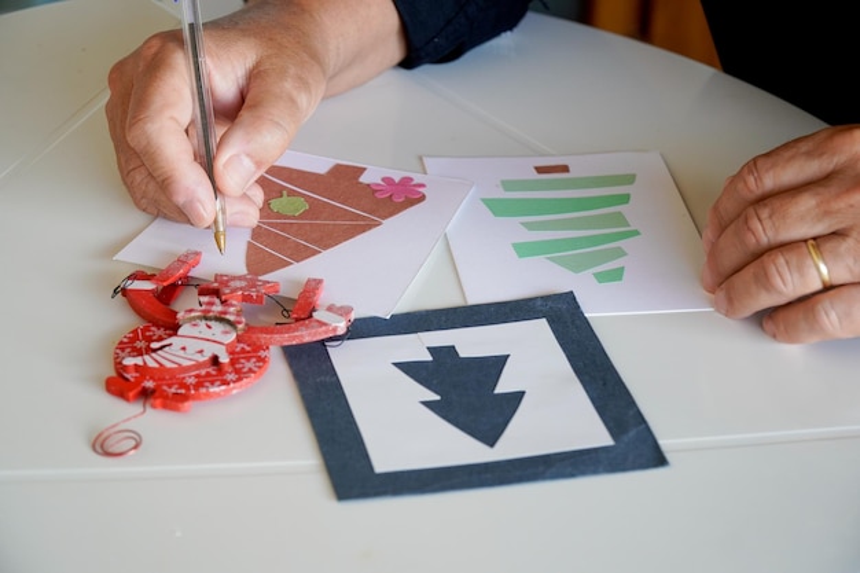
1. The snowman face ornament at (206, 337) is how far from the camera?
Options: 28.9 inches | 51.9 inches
28.9 inches
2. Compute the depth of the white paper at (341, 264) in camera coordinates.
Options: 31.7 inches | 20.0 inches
31.7 inches
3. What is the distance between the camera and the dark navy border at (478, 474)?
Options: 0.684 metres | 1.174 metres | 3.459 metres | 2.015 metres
0.684 metres
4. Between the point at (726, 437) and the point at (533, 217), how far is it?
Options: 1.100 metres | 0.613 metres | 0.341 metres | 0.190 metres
0.190 metres
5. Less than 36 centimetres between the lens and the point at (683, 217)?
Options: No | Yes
No
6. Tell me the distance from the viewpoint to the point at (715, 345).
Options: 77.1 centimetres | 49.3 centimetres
77.1 centimetres
